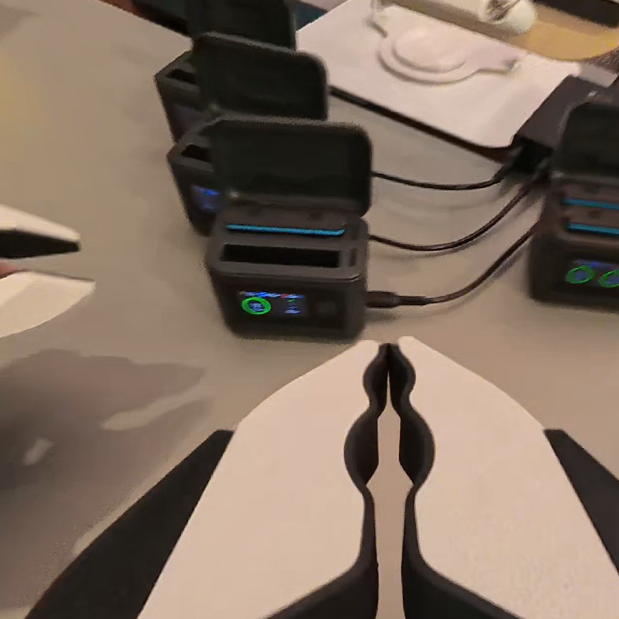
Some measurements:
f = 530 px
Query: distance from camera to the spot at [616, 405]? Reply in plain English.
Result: The spot at [616, 405] has a depth from the camera of 24.7 cm.
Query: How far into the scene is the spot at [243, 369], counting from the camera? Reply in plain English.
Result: Along the camera's viewing axis, the spot at [243, 369] is 27.9 cm out.
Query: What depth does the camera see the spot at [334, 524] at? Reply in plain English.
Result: The camera sees the spot at [334, 524] at a depth of 7.4 cm.
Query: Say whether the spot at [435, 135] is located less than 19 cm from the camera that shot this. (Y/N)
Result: N
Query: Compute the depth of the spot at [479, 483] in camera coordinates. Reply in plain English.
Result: Relative to the camera, the spot at [479, 483] sits at a depth of 7.8 cm.
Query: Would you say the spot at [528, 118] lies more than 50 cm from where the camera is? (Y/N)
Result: N
